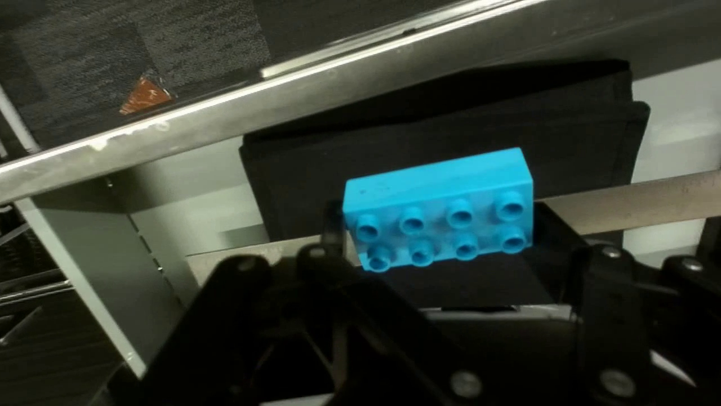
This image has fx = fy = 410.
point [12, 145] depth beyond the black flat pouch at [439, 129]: 41 inches
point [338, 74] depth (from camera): 6 inches
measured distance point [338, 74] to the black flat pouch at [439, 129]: 3 inches
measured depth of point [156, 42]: 43 inches
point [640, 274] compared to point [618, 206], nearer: point [640, 274]
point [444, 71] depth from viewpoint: 6 inches
